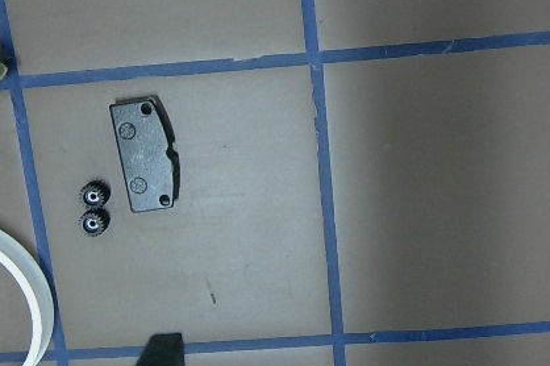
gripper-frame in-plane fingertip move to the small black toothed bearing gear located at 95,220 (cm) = left by 19.7 / down by 5.9
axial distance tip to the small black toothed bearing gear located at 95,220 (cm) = 33.0
